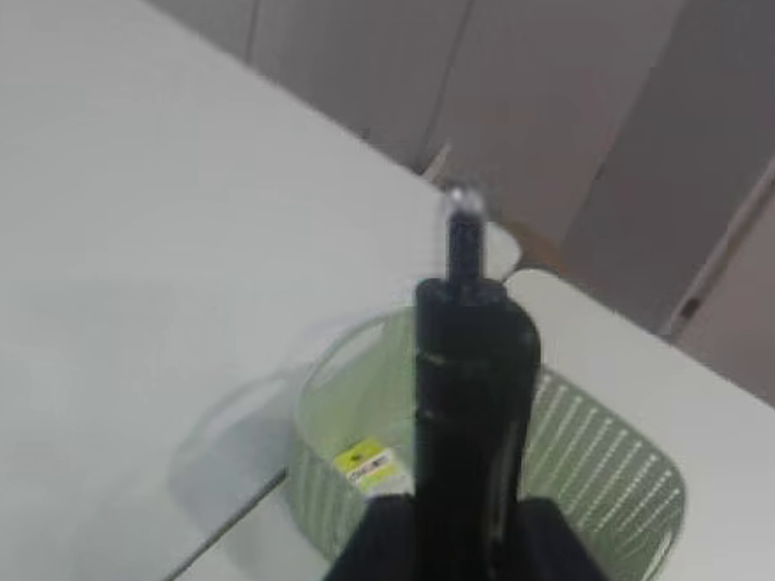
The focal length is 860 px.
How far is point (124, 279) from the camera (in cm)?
62.6
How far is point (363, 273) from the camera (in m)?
0.701
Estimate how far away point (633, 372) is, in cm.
69.8
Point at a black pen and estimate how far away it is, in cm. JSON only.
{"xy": [471, 400], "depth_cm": 10.4}
